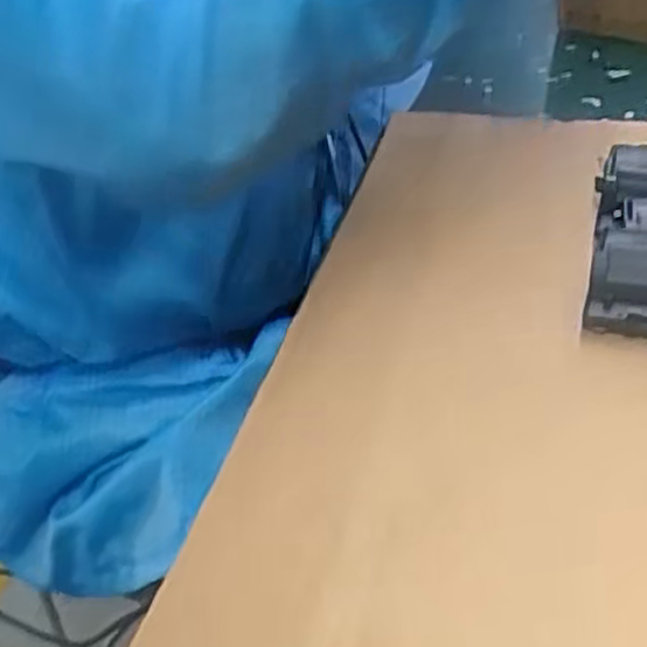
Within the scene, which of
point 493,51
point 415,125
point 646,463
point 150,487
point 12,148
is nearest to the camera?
point 646,463

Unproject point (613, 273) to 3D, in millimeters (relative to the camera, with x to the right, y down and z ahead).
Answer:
(139, -24, 406)

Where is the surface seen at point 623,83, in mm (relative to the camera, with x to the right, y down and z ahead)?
(243, -195, 690)

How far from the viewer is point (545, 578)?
0.311 metres

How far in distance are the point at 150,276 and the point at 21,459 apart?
0.150 m

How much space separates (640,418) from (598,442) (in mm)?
24

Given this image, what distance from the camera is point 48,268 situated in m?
0.551

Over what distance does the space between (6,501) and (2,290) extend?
146 mm

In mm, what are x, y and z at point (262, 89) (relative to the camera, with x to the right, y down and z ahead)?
(-25, -97, 364)

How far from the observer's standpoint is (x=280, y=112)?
36.9 cm

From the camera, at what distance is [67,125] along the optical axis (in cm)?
37.4

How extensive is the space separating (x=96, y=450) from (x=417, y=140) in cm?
30.4

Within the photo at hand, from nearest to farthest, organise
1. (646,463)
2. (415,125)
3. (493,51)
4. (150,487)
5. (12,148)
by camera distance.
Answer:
(646,463) < (12,148) < (150,487) < (415,125) < (493,51)

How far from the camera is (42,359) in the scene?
1.925ft

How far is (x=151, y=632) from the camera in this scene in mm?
292

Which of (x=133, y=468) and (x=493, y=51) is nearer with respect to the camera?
(x=133, y=468)

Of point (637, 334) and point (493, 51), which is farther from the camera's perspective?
point (493, 51)

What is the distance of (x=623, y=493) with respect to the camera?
33.9cm

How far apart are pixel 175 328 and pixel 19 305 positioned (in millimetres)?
96

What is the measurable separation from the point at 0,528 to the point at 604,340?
0.425 meters

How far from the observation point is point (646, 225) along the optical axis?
42.7cm

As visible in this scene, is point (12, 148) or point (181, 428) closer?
point (12, 148)

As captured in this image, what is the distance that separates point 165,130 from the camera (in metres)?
0.359
